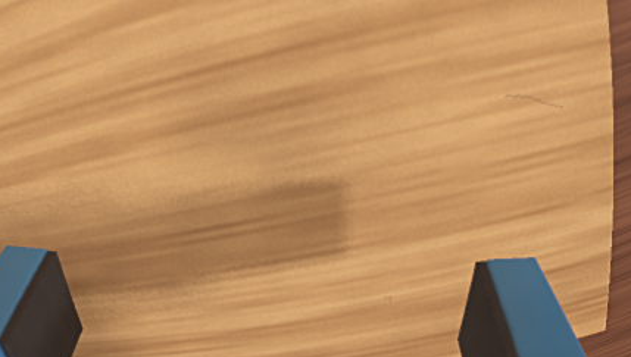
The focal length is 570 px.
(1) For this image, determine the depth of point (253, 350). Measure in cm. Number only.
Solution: 15.8
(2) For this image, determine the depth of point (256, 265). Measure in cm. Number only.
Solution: 14.1
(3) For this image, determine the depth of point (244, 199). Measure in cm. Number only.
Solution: 13.0
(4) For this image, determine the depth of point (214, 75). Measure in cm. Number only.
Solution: 11.5
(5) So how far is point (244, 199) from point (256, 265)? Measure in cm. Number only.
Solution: 2.0
